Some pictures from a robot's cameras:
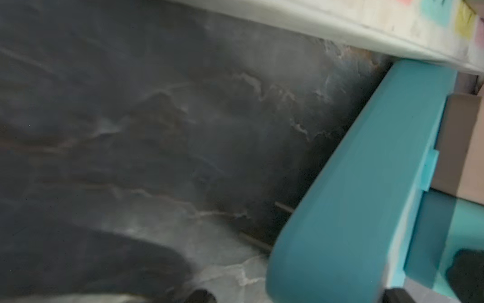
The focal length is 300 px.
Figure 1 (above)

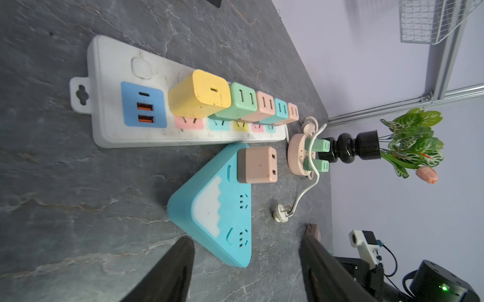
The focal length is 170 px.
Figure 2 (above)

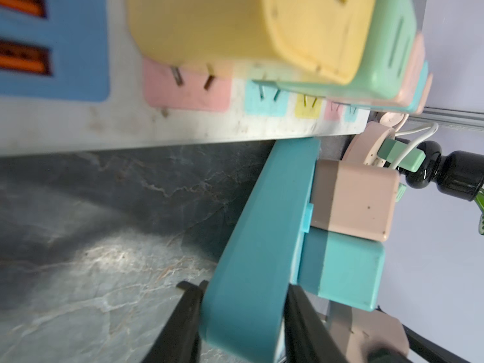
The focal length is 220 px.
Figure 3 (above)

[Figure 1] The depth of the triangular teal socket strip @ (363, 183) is 9.5 cm.
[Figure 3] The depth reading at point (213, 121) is 7.9 cm.
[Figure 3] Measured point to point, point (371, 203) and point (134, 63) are 13.5 cm apart.
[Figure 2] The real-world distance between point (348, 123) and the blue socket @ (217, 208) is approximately 88.0 cm.
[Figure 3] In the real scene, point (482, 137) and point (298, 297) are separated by 87.6 cm, point to point.
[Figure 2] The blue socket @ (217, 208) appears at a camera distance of 17.1 cm.
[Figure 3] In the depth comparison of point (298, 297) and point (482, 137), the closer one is point (298, 297).
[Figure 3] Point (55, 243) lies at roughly 8.0 cm from the camera.
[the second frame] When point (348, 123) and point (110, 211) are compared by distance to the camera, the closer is point (110, 211).
